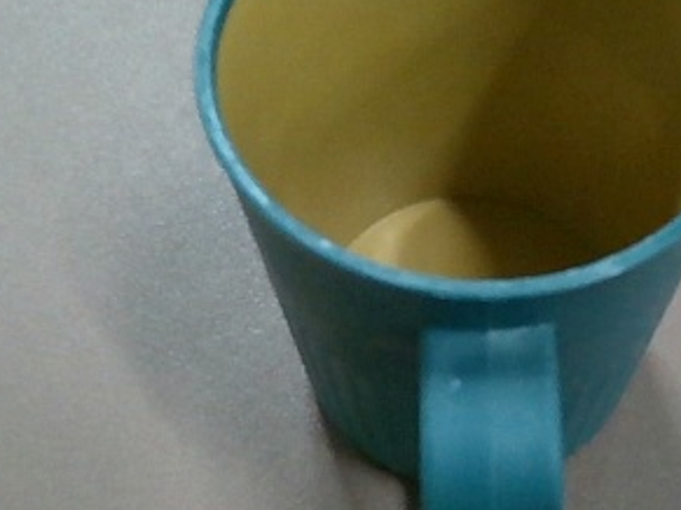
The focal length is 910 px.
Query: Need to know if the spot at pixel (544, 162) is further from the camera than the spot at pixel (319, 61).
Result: Yes
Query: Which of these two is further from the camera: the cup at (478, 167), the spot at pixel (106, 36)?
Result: The spot at pixel (106, 36)
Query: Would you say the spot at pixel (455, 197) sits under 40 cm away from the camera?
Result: Yes
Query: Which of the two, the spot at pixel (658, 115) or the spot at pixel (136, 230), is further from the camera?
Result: The spot at pixel (136, 230)
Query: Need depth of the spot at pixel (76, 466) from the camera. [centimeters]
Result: 20.2 cm
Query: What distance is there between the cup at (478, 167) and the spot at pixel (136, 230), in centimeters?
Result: 8.6 cm
